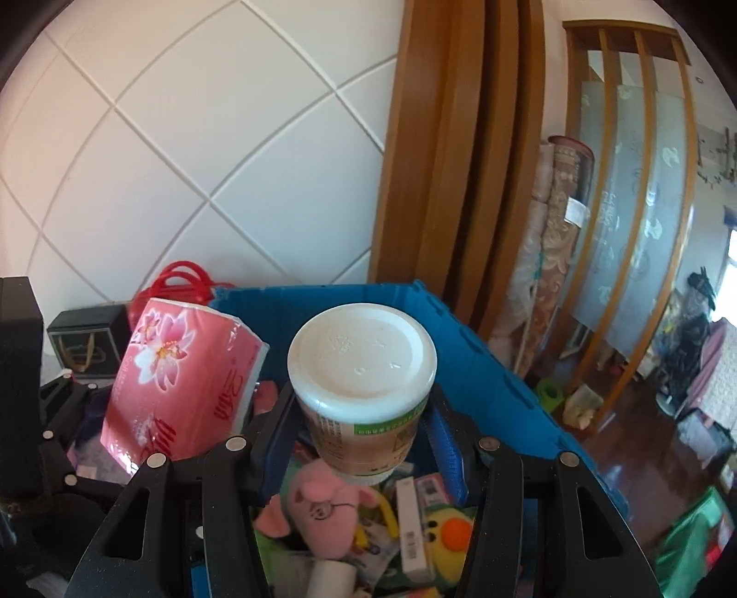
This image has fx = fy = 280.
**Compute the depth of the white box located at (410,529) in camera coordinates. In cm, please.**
22.2 cm.

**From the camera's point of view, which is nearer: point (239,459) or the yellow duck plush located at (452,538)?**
Point (239,459).

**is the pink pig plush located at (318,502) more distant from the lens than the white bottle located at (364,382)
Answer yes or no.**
Yes.

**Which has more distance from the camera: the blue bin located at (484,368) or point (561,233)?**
Point (561,233).

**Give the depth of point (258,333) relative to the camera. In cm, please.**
52.2 cm.

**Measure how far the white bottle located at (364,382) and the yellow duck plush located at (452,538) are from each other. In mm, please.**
283 mm.

